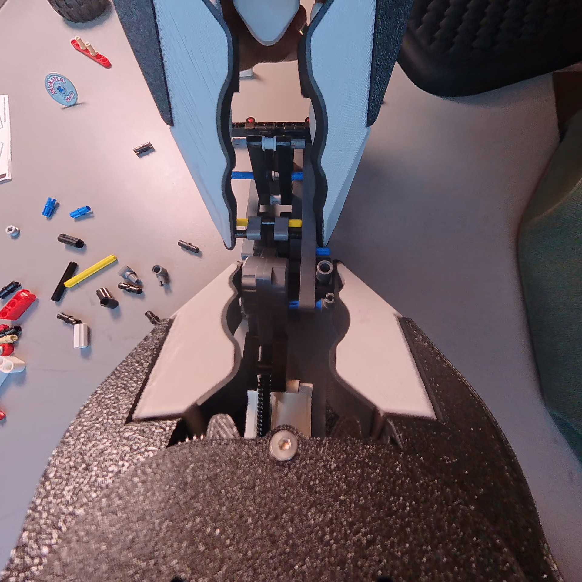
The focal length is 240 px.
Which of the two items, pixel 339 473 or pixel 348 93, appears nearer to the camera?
pixel 339 473

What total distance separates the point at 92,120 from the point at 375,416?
0.328 metres

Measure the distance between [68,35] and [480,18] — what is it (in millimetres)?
409

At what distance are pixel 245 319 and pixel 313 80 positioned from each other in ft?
0.438

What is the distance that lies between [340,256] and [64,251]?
0.217 metres

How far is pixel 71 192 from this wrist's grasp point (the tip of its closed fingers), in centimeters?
20.6

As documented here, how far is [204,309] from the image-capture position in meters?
0.097

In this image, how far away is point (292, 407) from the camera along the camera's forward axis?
140 millimetres

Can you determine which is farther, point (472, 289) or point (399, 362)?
point (472, 289)

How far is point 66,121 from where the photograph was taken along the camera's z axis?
0.753 ft

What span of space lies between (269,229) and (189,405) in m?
0.105

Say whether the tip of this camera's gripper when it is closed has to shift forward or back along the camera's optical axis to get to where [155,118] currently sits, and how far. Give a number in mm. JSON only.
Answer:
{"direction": "forward", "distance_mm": 74}

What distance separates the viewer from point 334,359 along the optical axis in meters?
0.078

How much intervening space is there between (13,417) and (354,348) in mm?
228

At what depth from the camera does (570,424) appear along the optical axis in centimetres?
14.6

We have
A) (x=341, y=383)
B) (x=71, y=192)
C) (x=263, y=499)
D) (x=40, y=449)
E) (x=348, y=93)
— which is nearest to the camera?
(x=263, y=499)

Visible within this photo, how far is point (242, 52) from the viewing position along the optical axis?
0.404 ft

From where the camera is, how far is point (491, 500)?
0.156ft

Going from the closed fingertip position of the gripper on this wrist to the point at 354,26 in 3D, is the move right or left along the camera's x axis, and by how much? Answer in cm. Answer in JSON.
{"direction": "right", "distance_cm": 2.3}

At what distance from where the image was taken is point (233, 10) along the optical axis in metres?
0.108

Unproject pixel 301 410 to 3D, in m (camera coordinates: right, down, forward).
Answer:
(0.006, 0.069, 0.141)

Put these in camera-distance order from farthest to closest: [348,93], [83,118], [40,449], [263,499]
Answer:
[83,118] → [40,449] → [348,93] → [263,499]

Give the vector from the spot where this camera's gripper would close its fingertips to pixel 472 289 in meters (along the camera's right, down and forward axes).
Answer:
(0.127, 0.014, 0.019)

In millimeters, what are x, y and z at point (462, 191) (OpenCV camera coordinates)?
(135, -78, 192)

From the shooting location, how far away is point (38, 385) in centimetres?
16.6

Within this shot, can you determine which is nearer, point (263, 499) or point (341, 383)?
point (263, 499)

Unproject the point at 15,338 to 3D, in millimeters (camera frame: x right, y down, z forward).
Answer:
(-196, 33, 173)
